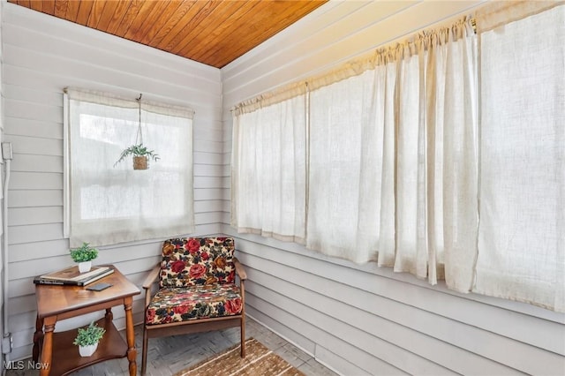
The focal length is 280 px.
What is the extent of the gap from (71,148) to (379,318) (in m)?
2.64

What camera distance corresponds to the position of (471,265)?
1301mm

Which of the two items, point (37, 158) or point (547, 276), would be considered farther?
point (37, 158)

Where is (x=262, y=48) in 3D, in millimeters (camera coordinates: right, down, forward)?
(-188, -1322, 2658)

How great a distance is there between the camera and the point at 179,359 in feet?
7.10

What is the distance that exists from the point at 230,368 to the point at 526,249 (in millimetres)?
1972

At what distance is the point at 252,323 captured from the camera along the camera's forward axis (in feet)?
8.95

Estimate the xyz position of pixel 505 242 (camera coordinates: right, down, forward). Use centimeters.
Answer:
(98, 24, 123)

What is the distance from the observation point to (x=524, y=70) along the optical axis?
3.88 feet

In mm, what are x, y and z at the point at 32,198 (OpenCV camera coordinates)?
(-1921, 78, 2160)

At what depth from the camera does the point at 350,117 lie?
185 cm

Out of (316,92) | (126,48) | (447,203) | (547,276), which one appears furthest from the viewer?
(126,48)

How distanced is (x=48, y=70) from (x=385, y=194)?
2699 mm

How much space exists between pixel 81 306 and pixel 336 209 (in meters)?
1.67

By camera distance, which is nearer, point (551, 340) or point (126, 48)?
point (551, 340)

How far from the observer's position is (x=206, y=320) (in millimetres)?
2123

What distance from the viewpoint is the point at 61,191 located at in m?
2.28

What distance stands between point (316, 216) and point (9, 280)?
2323 mm

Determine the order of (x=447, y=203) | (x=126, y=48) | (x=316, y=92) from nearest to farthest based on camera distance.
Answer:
(x=447, y=203), (x=316, y=92), (x=126, y=48)

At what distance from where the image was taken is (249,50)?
2.79 meters

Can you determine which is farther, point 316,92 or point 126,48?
point 126,48

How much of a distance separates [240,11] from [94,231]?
85.3 inches

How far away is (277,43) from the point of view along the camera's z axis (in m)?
2.50
